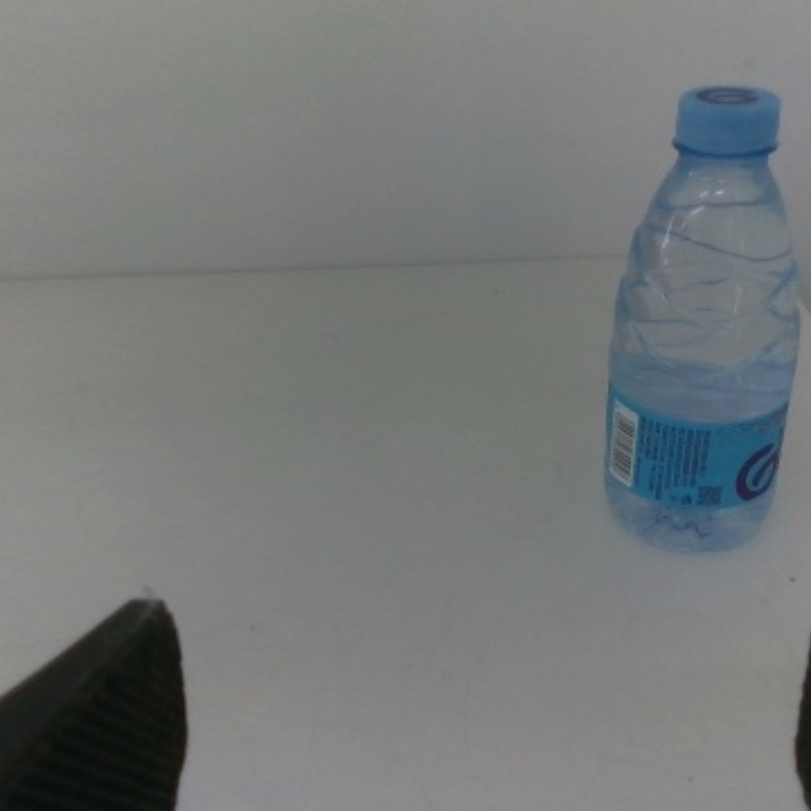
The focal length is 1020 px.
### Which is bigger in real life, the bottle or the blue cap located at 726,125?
bottle

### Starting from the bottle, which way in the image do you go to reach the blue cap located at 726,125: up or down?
up

